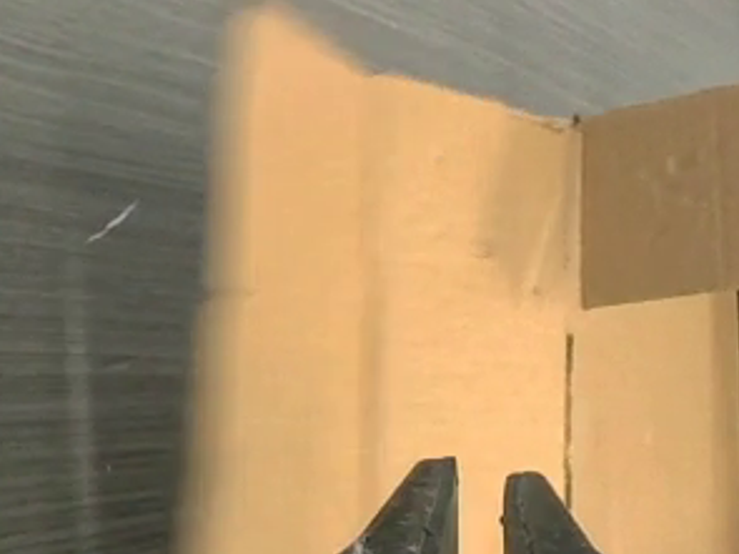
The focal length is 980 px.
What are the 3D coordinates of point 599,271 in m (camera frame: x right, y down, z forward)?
(0.063, -0.001, 0.263)

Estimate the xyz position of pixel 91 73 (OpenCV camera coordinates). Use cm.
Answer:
(-9.0, -6.6, 34.0)

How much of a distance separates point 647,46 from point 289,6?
354 mm

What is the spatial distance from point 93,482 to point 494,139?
162 mm

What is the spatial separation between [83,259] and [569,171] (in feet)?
0.513

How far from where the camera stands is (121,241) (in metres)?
0.336

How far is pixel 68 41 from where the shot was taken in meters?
0.336

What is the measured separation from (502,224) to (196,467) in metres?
0.142

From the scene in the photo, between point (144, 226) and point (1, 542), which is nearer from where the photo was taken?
point (1, 542)

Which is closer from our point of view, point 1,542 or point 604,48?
point 1,542

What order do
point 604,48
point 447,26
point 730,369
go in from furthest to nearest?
point 604,48 → point 447,26 → point 730,369

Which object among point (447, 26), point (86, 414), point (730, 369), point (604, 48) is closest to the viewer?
point (86, 414)

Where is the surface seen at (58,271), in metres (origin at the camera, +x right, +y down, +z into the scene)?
(-0.095, -0.001, 0.317)

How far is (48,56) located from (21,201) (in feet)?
0.166

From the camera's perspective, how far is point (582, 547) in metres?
0.102

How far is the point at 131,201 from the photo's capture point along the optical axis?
34.2 cm

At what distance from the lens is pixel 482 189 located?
0.868 ft

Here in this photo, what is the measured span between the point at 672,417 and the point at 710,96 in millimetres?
172

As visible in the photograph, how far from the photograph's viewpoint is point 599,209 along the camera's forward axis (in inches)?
10.49

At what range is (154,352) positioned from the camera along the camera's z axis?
0.336m

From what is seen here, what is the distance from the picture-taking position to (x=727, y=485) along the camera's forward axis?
1.451ft

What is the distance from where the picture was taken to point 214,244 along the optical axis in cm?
36.4
